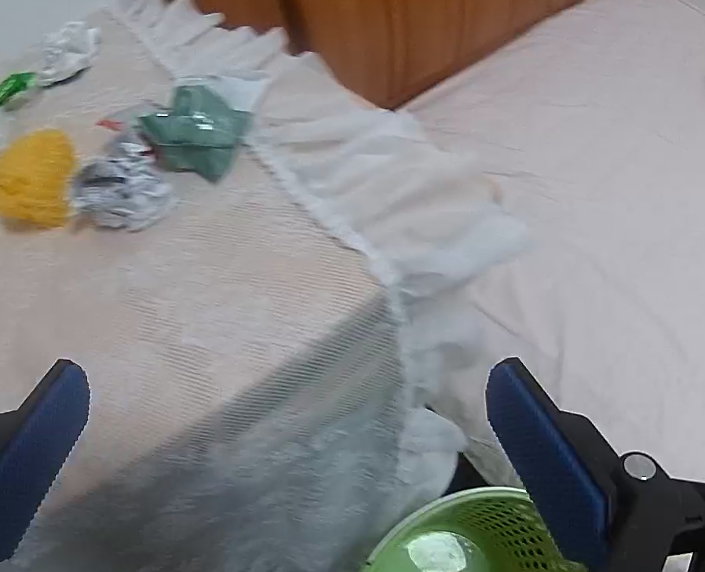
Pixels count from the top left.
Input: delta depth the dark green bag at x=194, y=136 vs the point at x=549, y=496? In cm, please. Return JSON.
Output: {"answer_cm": 22.4}
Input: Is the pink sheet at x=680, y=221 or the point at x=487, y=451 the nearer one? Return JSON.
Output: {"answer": "point at x=487, y=451"}
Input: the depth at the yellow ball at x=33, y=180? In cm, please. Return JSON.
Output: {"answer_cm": 28.0}
